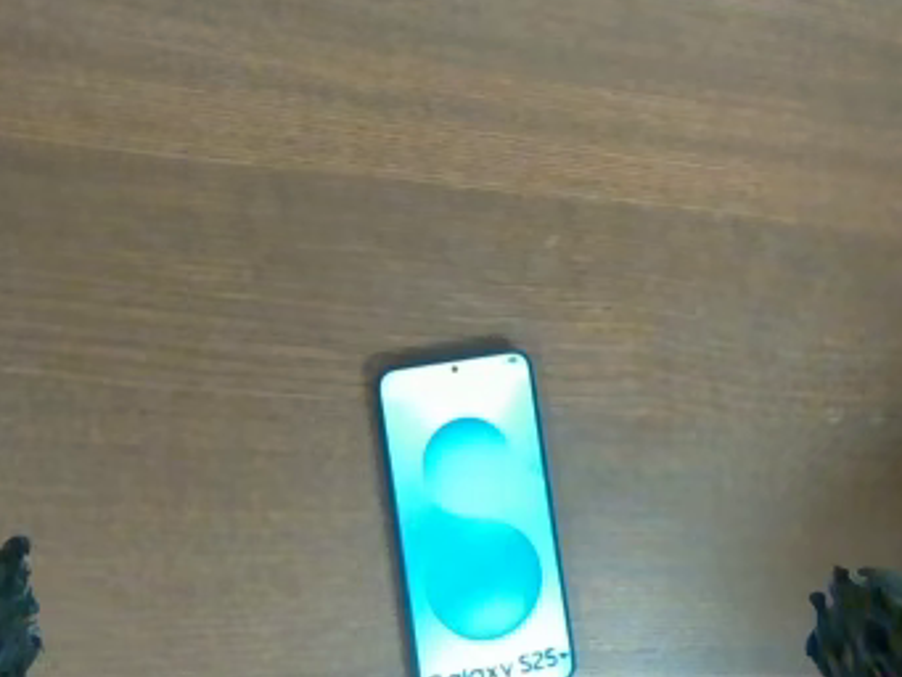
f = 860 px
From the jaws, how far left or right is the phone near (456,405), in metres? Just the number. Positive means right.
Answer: 0.006
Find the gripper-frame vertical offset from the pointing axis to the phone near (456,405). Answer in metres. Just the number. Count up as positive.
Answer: -0.145
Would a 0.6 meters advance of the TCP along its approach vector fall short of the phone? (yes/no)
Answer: No.
